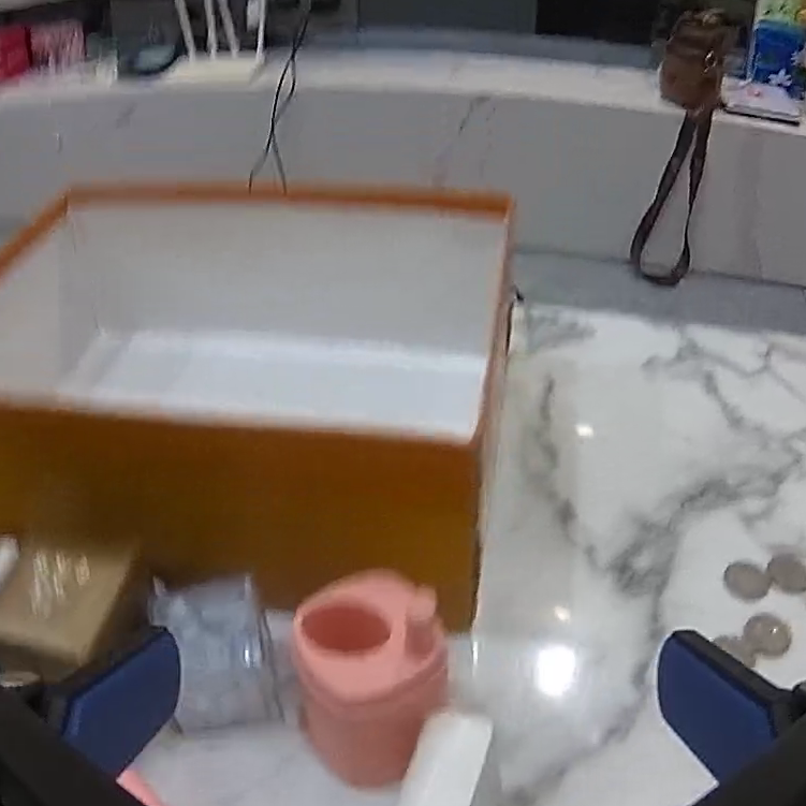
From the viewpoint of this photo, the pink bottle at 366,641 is 0.28 m away.
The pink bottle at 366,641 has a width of 0.05 m.
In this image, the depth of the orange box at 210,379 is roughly 0.50 m.
